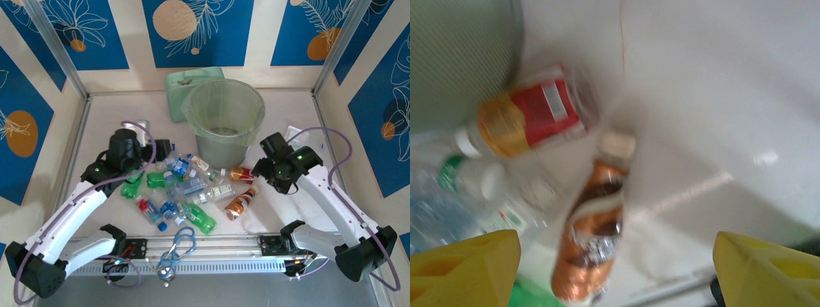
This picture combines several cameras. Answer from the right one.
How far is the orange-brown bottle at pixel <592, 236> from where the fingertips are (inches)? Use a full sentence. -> Measured at the fingertips, my distance to the orange-brown bottle at pixel <592, 236> is 5 inches.
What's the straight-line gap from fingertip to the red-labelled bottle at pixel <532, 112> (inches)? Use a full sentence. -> The Euclidean distance from the gripper fingertips to the red-labelled bottle at pixel <532, 112> is 5 inches.
